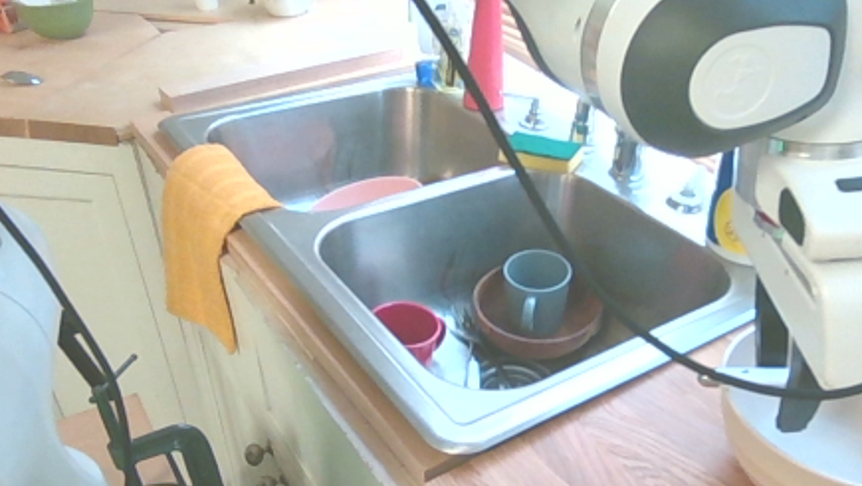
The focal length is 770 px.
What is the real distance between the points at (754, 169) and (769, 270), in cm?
8.9
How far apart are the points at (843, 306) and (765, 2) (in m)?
0.156
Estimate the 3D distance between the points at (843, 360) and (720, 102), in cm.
15.6
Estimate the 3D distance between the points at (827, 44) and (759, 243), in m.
0.183
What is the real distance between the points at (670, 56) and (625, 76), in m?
0.022
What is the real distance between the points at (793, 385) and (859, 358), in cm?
8.9
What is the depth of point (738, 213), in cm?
55.9
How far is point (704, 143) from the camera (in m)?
0.366
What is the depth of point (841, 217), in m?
0.383
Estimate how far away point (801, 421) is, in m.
0.508
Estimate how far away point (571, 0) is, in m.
0.402
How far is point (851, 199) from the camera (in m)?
0.389
